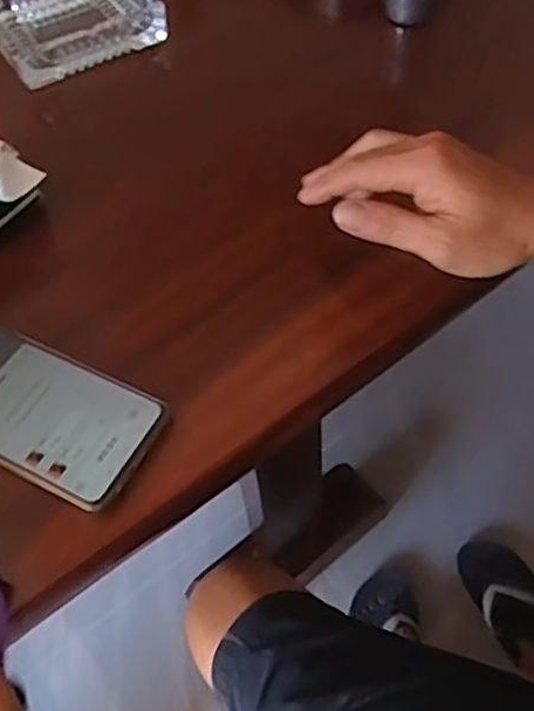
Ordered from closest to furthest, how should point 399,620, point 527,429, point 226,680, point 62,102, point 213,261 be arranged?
point 213,261 < point 226,680 < point 62,102 < point 399,620 < point 527,429

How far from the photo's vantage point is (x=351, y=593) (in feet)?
3.607

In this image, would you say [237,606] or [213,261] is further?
[237,606]

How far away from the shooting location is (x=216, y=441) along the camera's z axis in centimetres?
43.3

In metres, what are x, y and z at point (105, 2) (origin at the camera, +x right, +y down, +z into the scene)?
(-0.163, -0.357, 0.714)

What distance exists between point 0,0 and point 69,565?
0.574m

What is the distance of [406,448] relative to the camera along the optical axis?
1.220 m

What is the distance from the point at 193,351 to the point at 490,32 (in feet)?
3.826

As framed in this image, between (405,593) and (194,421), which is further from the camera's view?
(405,593)

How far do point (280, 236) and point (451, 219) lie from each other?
0.161 m

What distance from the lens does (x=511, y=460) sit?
1.209 meters

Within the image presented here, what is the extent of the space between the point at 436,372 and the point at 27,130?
2.413 ft

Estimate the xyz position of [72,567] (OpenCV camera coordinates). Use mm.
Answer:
(-108, 117, 407)

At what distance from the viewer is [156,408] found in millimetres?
443

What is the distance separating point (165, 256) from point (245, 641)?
314mm

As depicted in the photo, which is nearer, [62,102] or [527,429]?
[62,102]

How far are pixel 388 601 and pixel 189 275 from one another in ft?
2.414

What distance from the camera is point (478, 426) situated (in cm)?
119.3

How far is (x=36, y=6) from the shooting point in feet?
2.373

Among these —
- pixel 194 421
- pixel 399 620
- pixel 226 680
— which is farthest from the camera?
pixel 399 620

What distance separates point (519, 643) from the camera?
1.010 m

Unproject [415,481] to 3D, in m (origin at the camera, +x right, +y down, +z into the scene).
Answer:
(0.252, 0.213, 1.238)

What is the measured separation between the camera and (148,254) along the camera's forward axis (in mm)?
536
